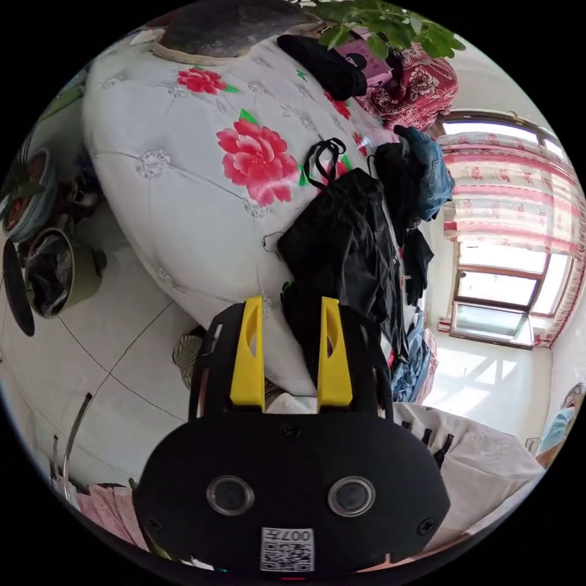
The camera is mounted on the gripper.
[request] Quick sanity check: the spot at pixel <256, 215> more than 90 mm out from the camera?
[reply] yes
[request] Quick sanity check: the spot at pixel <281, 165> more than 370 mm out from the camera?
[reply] no
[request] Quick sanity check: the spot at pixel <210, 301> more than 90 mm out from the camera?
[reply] yes
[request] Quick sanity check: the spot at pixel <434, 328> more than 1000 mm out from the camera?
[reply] yes
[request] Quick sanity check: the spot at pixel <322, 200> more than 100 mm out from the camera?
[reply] yes
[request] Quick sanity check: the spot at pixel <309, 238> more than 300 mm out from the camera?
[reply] no
